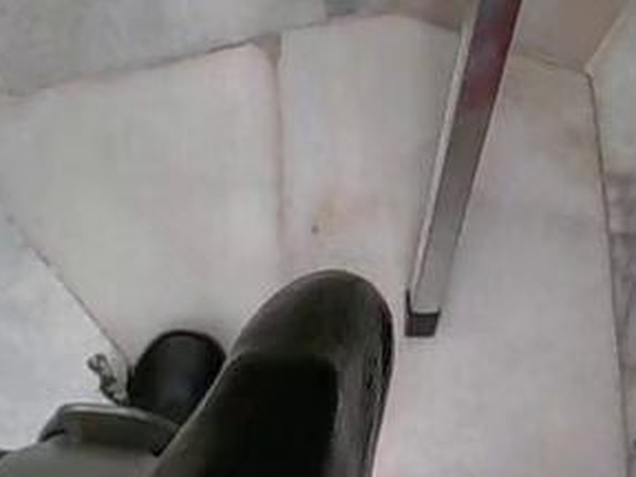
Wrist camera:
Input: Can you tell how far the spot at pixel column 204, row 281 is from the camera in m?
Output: 0.630 metres
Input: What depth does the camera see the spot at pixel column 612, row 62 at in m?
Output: 0.646 metres
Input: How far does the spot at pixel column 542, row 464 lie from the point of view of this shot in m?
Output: 0.639 metres
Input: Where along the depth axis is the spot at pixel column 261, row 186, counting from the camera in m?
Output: 0.633 metres
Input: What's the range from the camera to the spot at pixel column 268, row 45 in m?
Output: 0.634 metres
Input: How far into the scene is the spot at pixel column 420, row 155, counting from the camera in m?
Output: 0.636 metres
